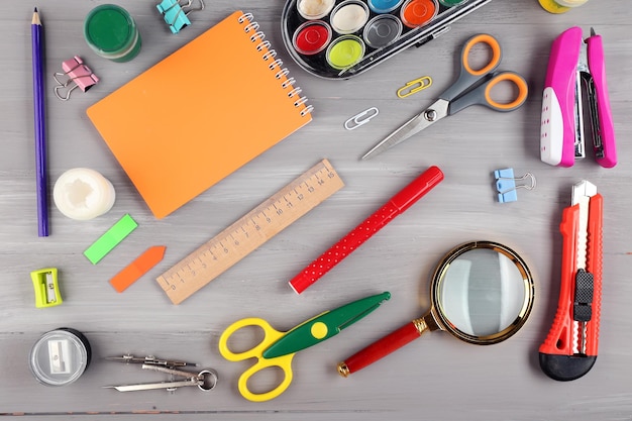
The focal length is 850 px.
the magnifying glass @ 465,302 width (real): 7.5 cm
the orange spiral notebook @ 200,114 measured width: 10.2 cm
object width the purple pencil @ 40,124: 0.6 cm
